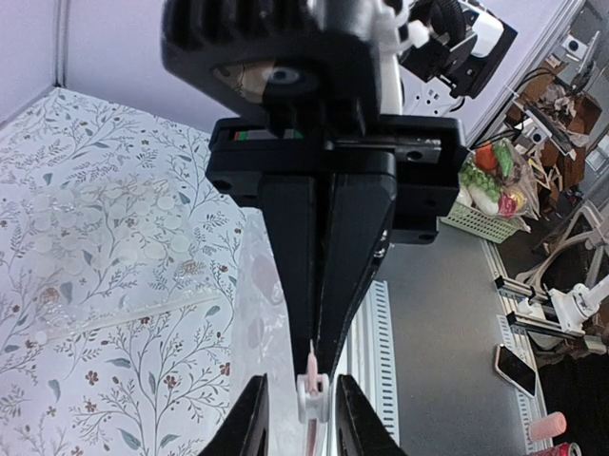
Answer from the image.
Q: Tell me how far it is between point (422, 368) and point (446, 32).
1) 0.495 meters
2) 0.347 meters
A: 1
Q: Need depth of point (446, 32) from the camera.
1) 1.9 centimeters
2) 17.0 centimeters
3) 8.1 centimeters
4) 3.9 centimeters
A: 2
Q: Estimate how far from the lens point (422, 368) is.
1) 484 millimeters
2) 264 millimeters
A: 1
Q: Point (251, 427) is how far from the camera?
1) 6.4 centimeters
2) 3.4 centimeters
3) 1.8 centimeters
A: 1
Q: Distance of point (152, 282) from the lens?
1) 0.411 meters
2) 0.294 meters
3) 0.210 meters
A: 1
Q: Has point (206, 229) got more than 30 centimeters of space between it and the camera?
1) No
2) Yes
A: 2
